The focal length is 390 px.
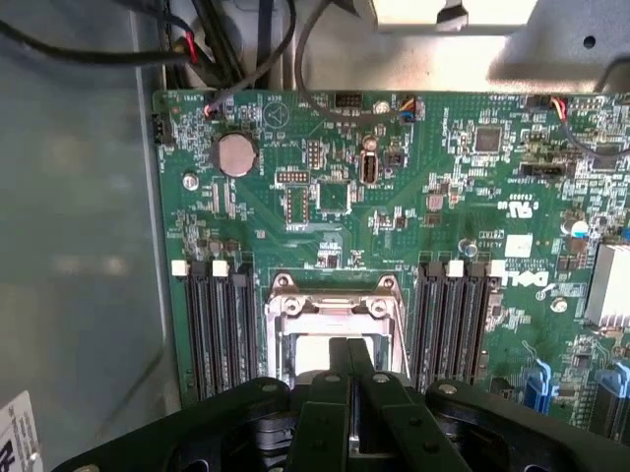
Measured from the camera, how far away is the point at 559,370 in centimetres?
21.7

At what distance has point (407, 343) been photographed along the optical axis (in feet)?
0.70

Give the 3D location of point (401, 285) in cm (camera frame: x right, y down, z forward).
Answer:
(4.6, 2.4, 20.6)

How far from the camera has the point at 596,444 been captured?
7.7 centimetres

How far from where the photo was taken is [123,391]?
16.9 cm

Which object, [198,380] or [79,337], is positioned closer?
[79,337]

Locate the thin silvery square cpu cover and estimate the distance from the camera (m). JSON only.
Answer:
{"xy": [334, 306], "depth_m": 0.204}

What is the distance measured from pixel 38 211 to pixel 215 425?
84 mm

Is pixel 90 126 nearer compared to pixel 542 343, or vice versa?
pixel 90 126

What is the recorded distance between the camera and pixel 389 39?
0.613 feet

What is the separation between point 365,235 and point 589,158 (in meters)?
0.11

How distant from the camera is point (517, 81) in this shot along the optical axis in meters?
0.19

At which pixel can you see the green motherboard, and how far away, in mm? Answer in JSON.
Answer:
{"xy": [443, 197], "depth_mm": 193}

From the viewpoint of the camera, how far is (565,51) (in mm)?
186

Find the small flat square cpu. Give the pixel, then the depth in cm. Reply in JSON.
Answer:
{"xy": [313, 357], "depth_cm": 21.0}

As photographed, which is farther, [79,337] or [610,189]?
[610,189]

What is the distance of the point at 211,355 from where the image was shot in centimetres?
21.6

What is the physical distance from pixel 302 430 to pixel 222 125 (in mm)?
149

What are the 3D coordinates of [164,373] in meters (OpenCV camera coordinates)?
(-0.082, 0.073, 0.212)

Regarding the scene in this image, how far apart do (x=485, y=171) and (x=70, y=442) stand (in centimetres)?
20.6
